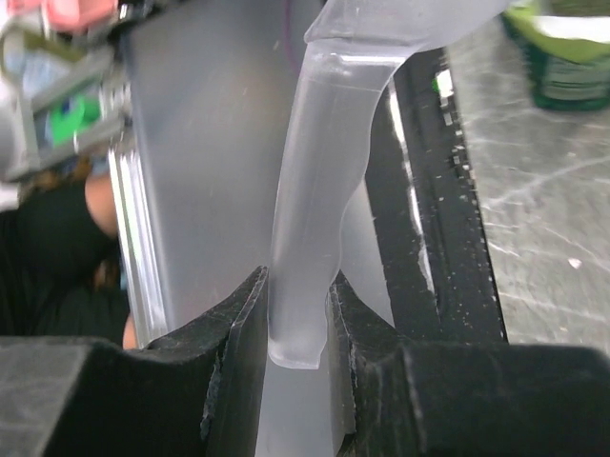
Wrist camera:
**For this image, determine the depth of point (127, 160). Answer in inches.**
25.8 inches

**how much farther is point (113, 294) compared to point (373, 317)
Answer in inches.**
30.1 inches

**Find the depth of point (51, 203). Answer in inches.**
31.7 inches

